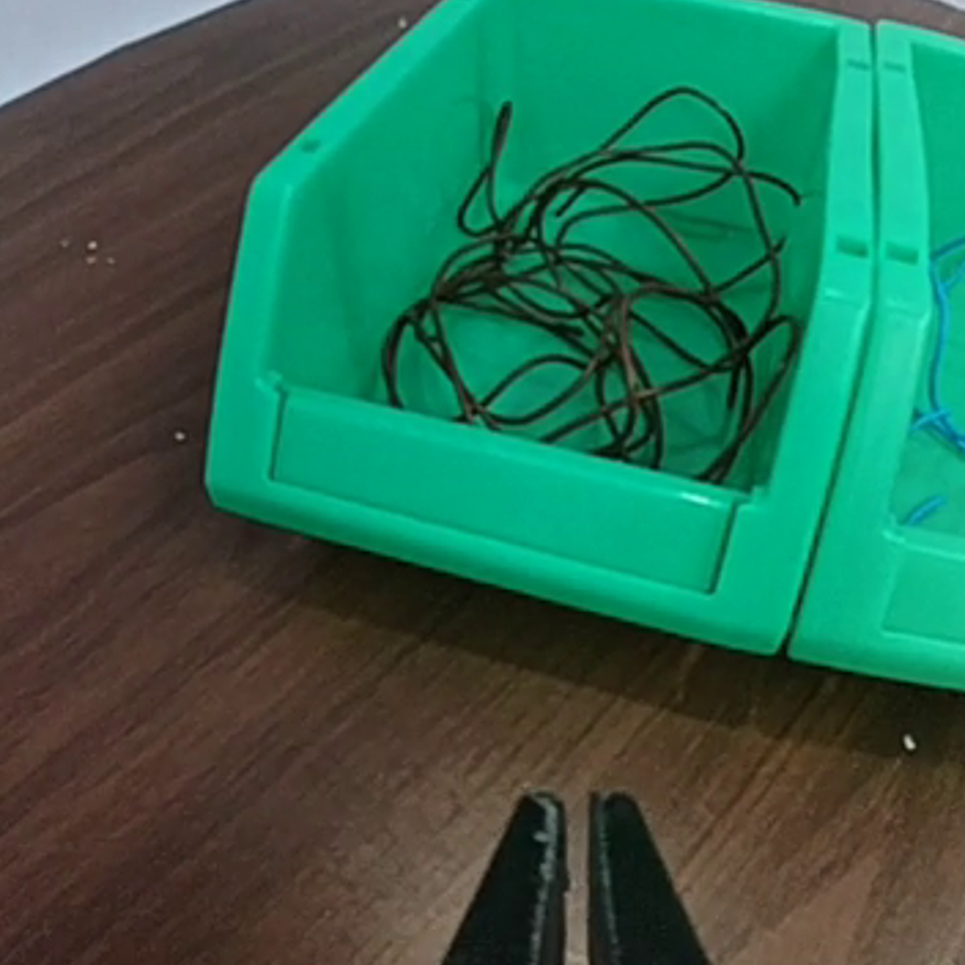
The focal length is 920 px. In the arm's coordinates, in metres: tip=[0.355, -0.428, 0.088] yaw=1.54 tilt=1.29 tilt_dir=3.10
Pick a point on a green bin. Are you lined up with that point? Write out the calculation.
Green bin: pixel (346, 231)
Spot straight below the gripper: (555, 961)
Gap right in the image ≈ -0.052 m
Gap up in the image ≈ 0.133 m
Image right, in the arm's axes = (cos(yaw), sin(yaw)) = (cos(1.54), sin(1.54)) = (0.031, 1.000)
Image up, in the arm's axes = (-sin(yaw), cos(yaw)) = (-1.000, 0.031)
Move = gap right × image right + gap up × image up = -0.052 × (0.031, 1.000) + 0.133 × (-1.000, 0.031) = (-0.135, -0.048) m
New position = tip + move = (0.355, -0.428) + (-0.135, -0.048) = (0.220, -0.476) m
Length of the move = √((-0.135)² + (-0.048)²) = 0.143 m
Lined up (within 0.02 m)? 0.143 ≥ 0.02, so no
